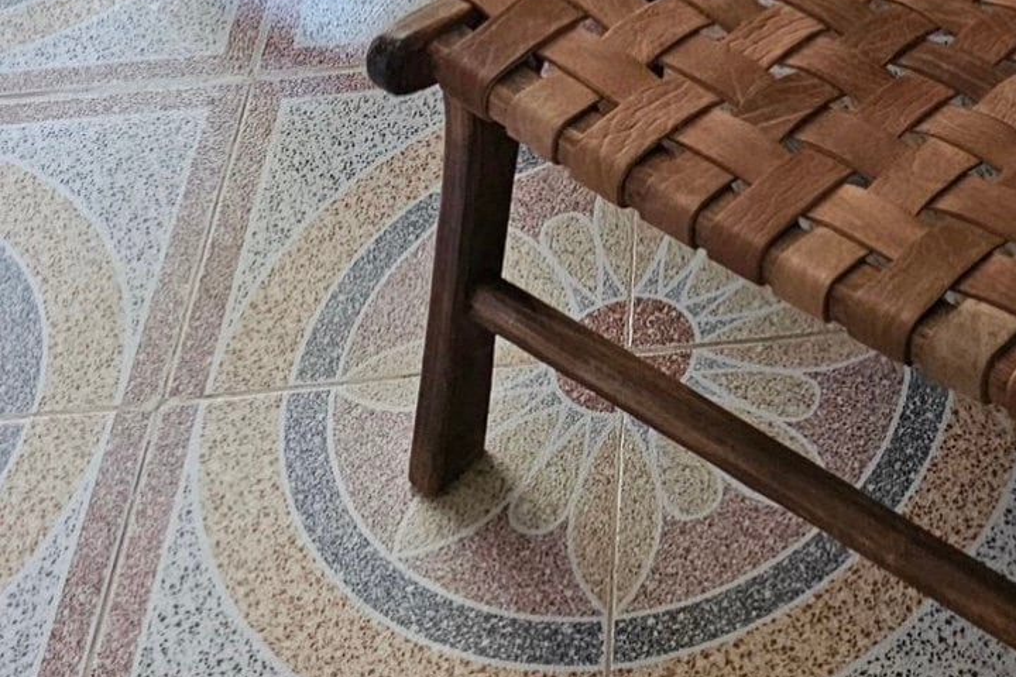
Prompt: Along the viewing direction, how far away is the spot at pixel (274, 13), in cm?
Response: 318.2cm

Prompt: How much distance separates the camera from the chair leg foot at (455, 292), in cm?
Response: 251.7cm

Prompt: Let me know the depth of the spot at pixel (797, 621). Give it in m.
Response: 2.520m

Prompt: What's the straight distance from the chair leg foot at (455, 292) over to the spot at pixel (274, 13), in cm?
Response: 73.5cm

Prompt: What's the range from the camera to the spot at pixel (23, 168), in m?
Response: 2.980m

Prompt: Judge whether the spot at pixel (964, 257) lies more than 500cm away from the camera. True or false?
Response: false

